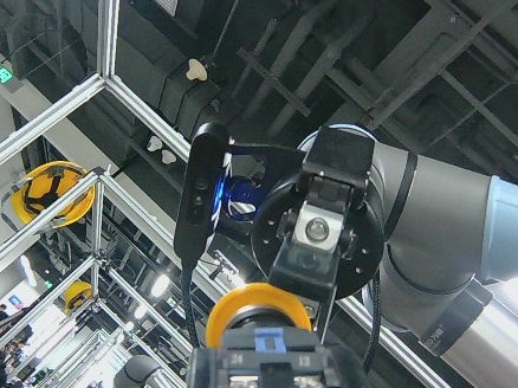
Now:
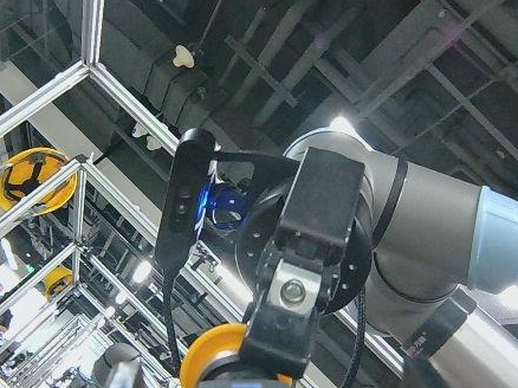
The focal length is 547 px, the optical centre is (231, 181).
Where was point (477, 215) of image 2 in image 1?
moved
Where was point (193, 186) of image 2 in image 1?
moved
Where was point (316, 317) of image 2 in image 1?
moved
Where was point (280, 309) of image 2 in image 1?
moved
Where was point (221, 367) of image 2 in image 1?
moved
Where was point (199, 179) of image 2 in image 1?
moved
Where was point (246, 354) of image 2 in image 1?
moved
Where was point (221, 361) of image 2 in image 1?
moved
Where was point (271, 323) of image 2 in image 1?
moved
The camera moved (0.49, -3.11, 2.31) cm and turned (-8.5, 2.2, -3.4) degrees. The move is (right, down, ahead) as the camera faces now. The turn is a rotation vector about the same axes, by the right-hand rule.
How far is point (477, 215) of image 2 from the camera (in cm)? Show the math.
In image 1: it moved, so can't triangulate
Depth by eye ≈ 34.7 cm
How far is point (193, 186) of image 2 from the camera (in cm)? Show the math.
In image 1: it moved, so can't triangulate
Depth by eye ≈ 30.2 cm
